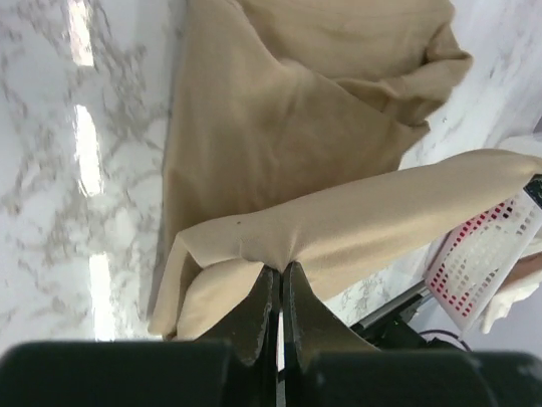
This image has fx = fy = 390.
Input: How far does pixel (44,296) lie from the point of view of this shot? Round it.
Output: Roughly 21 cm.
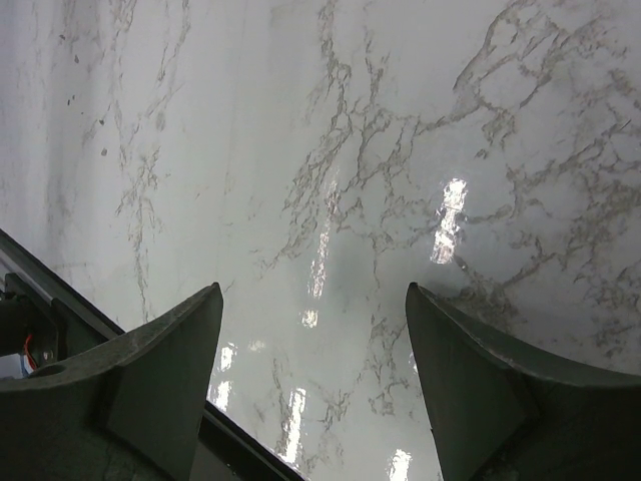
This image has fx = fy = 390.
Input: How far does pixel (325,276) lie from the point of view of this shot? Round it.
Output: Roughly 18 cm.
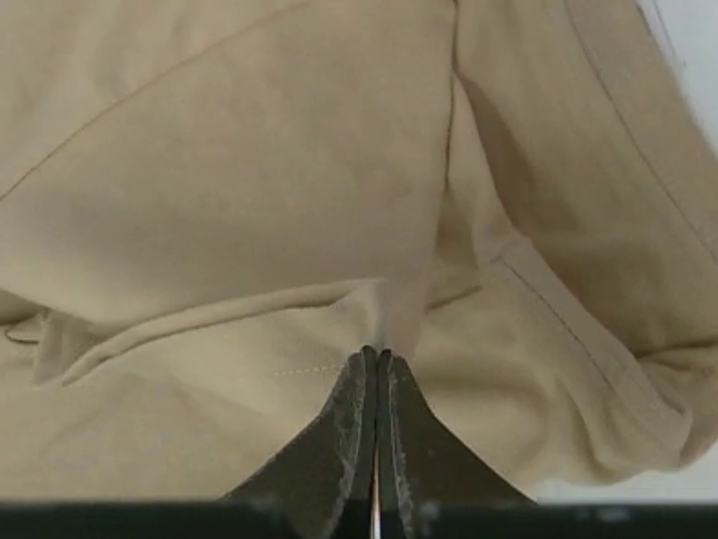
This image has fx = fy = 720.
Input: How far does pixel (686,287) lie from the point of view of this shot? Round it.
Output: Roughly 20 cm.
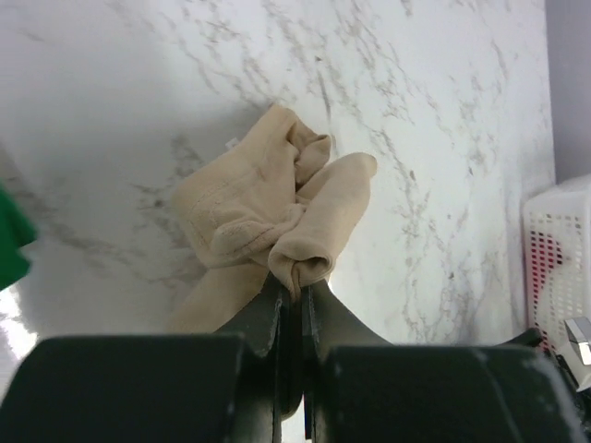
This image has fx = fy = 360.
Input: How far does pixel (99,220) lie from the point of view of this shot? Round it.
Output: Roughly 25 cm.
